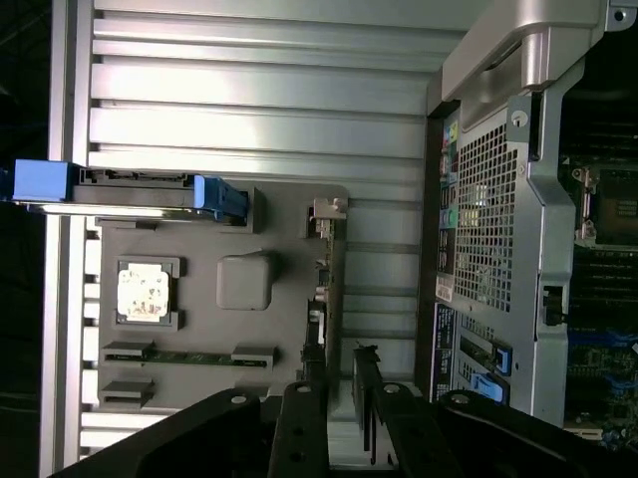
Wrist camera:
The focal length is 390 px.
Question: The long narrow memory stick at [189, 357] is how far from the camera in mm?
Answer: 340 mm

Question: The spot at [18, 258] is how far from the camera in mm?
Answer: 1207 mm

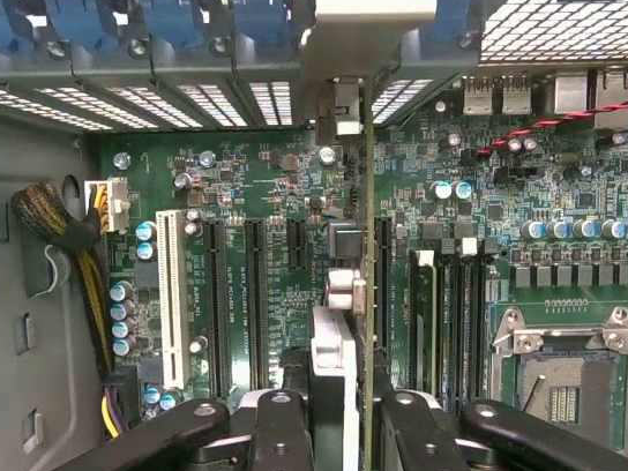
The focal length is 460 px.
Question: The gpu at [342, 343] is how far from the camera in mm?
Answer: 128 mm

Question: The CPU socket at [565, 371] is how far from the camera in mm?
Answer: 234 mm

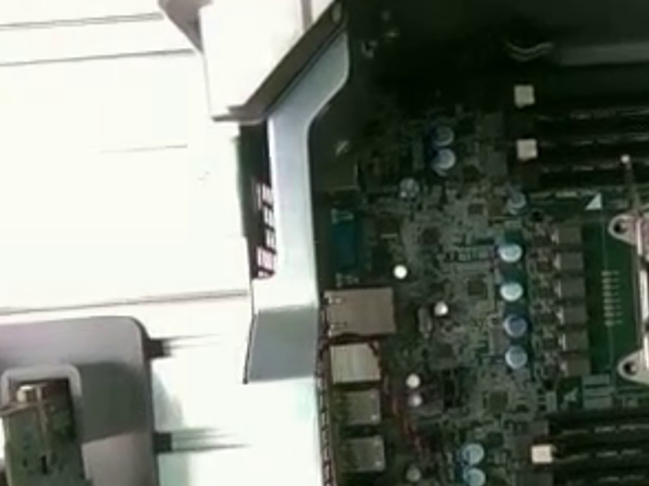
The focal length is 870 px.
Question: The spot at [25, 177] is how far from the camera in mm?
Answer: 393 mm

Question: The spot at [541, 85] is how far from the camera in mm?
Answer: 340 mm

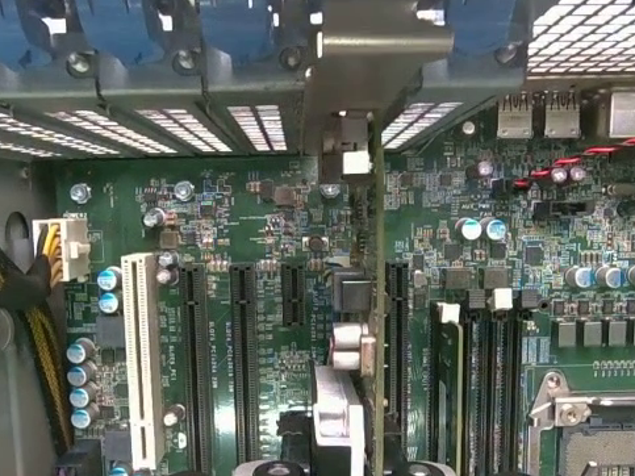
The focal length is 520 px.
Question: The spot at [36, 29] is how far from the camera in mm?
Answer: 91 mm

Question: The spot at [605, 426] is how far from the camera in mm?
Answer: 215 mm

